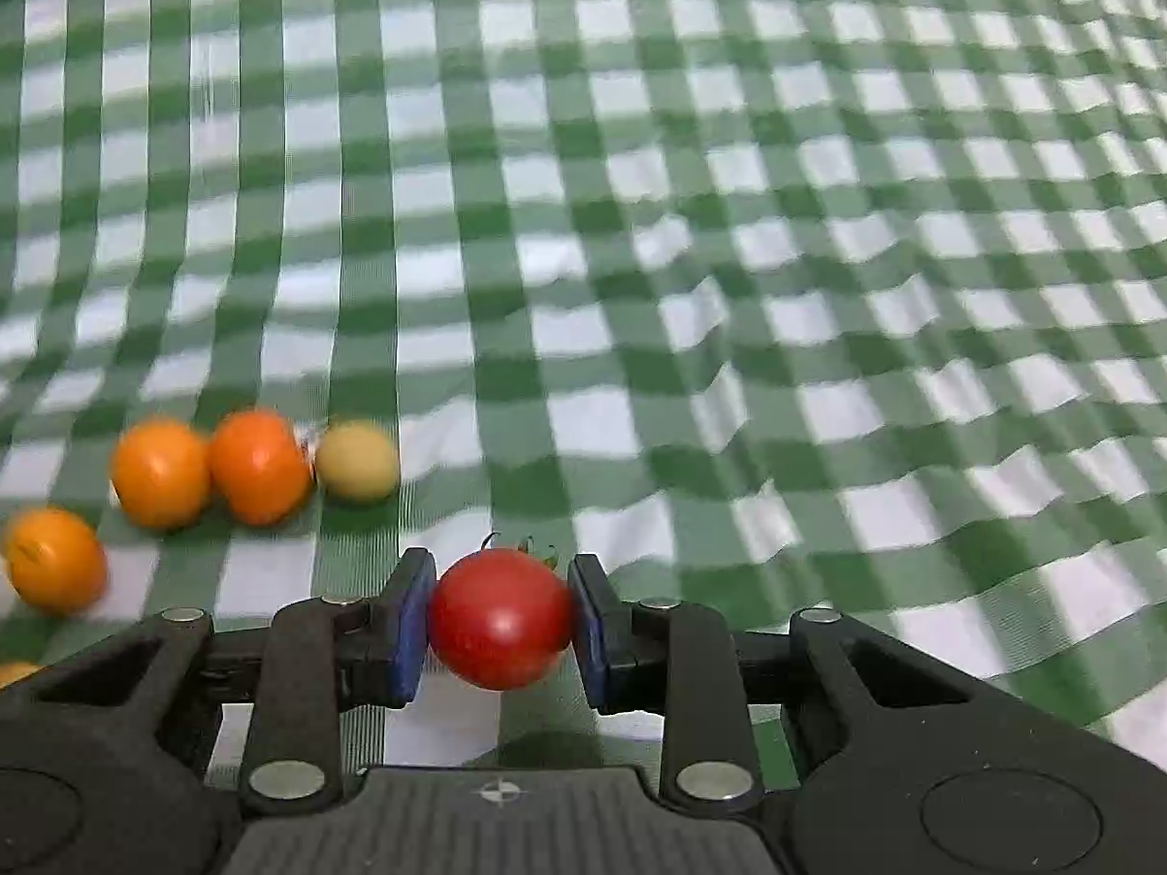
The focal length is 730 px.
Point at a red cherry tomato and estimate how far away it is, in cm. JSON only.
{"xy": [500, 615], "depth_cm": 12.0}
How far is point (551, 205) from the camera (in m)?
0.376
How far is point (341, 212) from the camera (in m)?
0.374
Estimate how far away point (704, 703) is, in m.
0.072
